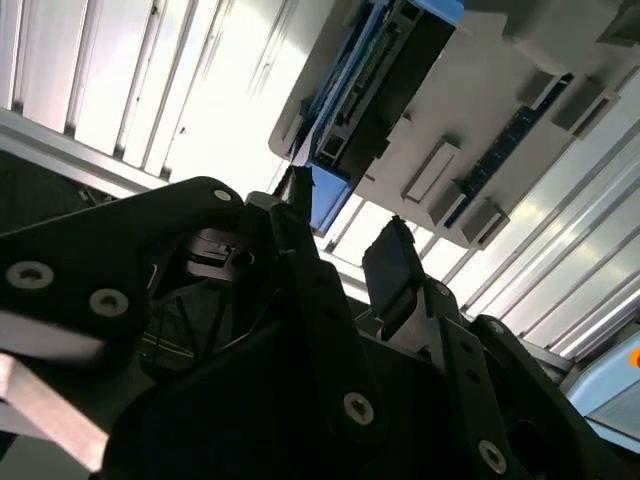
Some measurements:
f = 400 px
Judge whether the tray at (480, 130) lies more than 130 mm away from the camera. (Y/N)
Y
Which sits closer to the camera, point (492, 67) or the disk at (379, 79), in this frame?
the disk at (379, 79)
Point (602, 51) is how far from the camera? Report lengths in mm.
around 276 mm
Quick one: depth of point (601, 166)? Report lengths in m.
around 0.328 m
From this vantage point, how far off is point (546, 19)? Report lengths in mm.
around 144 mm
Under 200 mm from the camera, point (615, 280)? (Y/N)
N
